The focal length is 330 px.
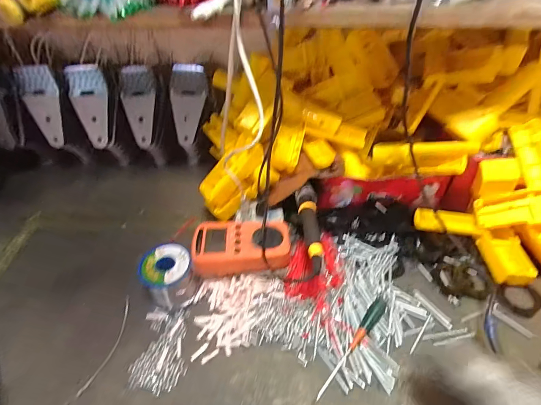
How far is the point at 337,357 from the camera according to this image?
386 millimetres

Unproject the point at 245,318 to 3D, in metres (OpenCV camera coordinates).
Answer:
(-0.032, 0.150, 0.421)

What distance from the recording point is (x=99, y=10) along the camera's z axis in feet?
1.205

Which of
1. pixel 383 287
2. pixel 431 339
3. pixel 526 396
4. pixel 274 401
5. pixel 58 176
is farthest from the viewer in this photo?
pixel 58 176

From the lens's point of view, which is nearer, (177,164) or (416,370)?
(416,370)

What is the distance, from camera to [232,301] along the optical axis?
0.435m

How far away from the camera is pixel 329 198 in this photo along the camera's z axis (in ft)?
1.756

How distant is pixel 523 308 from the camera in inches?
16.95

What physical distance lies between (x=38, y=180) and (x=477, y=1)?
78.5cm

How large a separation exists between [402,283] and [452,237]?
96 millimetres

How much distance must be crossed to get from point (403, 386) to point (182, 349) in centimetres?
25.9

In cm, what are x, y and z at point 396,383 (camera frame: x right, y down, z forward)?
(14.2, 20.4, 36.9)

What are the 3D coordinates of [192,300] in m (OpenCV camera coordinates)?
(-0.106, 0.132, 0.441)

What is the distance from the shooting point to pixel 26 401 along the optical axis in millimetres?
354

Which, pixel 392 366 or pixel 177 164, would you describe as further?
pixel 177 164

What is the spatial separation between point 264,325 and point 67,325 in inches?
9.87

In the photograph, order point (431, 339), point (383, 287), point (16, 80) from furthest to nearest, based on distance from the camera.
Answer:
point (16, 80)
point (383, 287)
point (431, 339)

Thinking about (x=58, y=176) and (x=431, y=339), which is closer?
(x=431, y=339)

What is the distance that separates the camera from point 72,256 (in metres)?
0.514

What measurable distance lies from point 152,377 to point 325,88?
489mm

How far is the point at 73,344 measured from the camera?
0.393 meters

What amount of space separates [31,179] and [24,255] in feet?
0.676

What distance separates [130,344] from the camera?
401 mm
